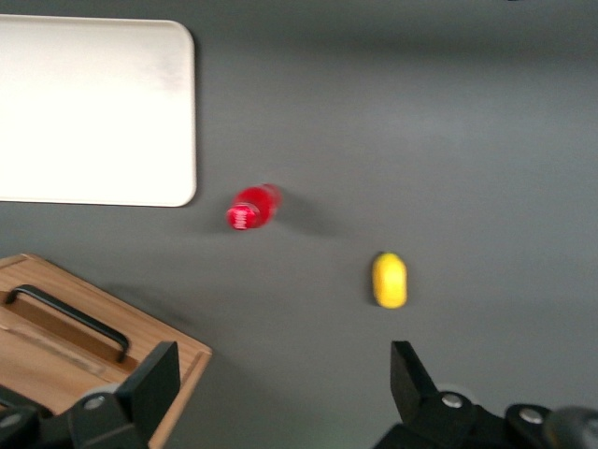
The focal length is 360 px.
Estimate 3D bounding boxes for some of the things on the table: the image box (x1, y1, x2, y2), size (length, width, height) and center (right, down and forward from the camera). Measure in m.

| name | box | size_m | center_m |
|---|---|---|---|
| red bottle | [227, 183, 281, 230] | [0.046, 0.041, 0.183] | [-0.051, -0.032, 0.470] |
| yellow capsule-shaped object | [372, 253, 407, 309] | [0.079, 0.048, 0.052] | [0.135, 0.083, 0.554] |

